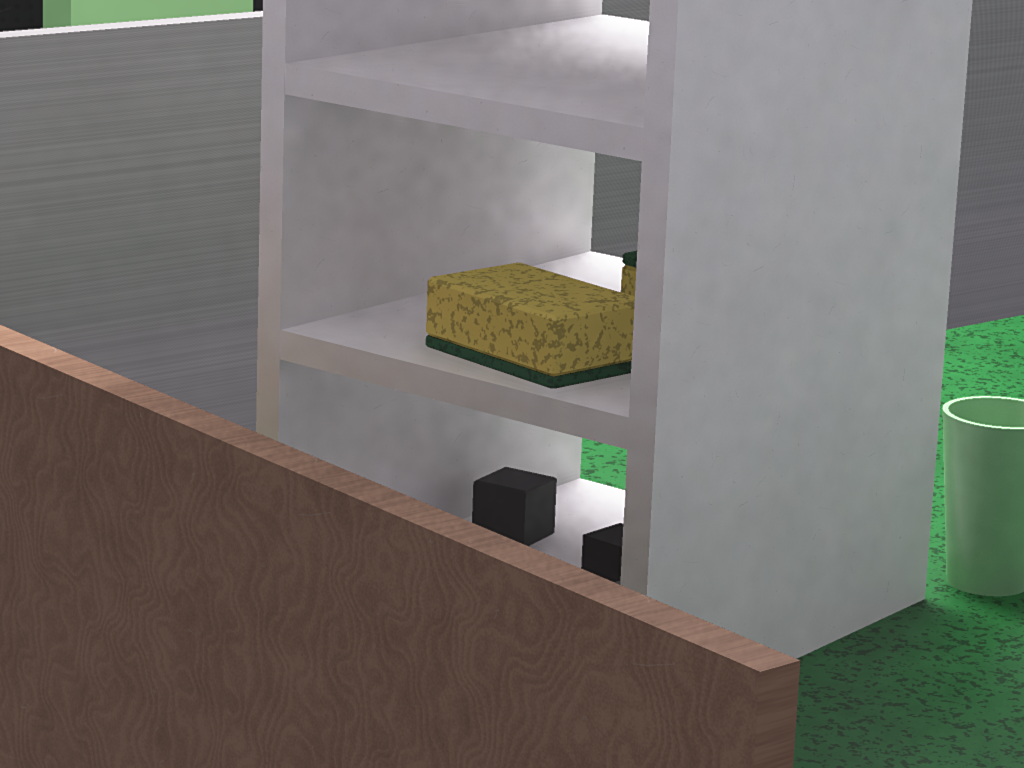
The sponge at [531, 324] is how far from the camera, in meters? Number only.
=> 1.47
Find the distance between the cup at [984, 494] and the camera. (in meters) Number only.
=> 1.65
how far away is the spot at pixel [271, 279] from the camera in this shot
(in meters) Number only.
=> 1.55
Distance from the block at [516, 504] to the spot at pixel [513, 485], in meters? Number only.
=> 0.01
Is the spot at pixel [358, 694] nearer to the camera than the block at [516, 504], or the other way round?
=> spot at pixel [358, 694]
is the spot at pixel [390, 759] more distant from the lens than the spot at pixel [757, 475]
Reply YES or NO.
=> NO
